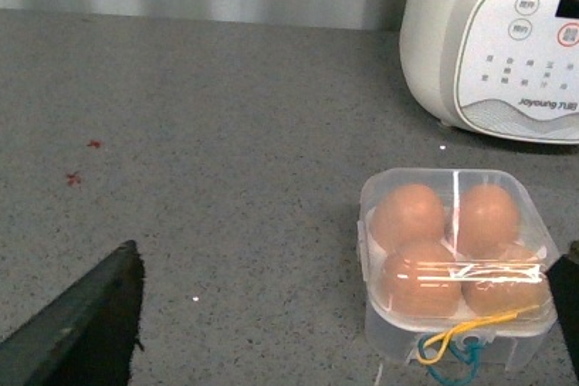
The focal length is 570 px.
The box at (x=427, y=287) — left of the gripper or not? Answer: No
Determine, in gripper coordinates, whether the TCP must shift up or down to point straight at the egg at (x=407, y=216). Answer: down
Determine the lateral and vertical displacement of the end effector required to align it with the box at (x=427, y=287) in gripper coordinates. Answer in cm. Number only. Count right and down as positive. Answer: (5.4, 12.5)
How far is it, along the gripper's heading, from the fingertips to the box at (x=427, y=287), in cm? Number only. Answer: 12.2
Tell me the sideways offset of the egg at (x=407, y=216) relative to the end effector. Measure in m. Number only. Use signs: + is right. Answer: 0.053
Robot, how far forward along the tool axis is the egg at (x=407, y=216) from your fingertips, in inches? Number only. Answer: 6.7
